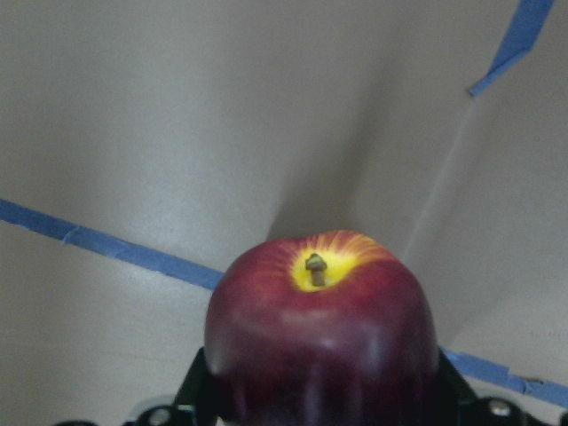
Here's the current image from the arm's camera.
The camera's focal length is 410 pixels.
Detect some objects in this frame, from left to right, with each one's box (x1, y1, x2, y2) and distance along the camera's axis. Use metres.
- blue tape strip: [0, 200, 223, 289], 0.176 m
- blue tape strip: [443, 349, 568, 408], 0.171 m
- blue tape strip: [469, 0, 554, 97], 0.129 m

